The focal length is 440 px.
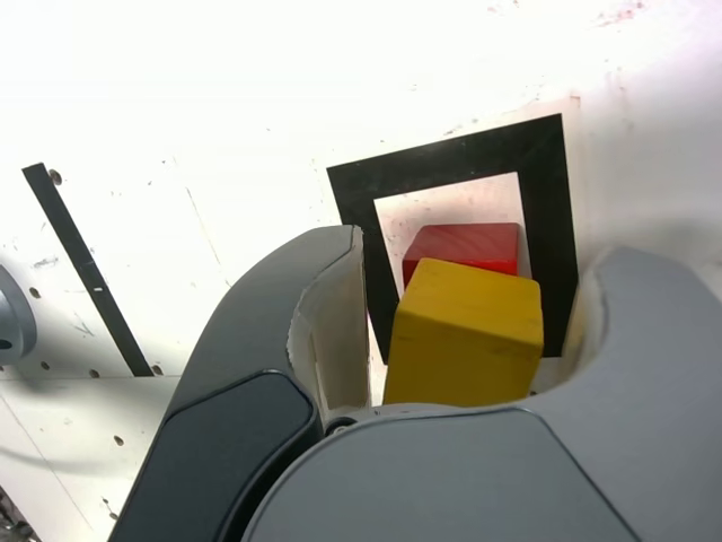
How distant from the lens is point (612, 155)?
0.162 meters

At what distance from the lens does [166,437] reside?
0.067 metres

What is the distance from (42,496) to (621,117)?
57.8 cm

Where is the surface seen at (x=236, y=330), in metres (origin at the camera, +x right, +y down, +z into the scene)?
(-0.023, 0.011, 0.085)

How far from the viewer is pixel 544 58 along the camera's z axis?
0.156 meters

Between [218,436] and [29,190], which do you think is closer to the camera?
[218,436]

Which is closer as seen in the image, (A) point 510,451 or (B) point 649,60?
(A) point 510,451

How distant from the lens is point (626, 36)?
146 mm

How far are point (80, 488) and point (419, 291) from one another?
0.439m

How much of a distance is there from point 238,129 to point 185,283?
100mm

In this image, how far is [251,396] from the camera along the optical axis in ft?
0.232

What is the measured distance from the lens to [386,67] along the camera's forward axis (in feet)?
0.569

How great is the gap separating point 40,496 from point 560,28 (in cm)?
58.1

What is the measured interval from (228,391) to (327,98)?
0.147 metres

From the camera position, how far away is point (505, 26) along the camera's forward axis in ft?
0.510

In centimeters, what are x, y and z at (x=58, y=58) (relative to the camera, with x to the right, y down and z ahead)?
(-15.1, -10.7, 21.9)

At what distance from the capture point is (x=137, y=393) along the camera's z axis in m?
0.317

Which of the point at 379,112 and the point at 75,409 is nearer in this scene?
the point at 379,112

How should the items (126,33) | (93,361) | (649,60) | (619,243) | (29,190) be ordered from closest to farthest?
1. (649,60)
2. (619,243)
3. (126,33)
4. (29,190)
5. (93,361)

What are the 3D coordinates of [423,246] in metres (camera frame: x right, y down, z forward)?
(0.026, -0.010, 0.173)

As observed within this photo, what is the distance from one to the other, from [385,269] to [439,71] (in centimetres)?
8.9

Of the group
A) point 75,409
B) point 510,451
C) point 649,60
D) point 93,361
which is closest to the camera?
point 510,451

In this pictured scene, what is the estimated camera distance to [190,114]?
0.209m
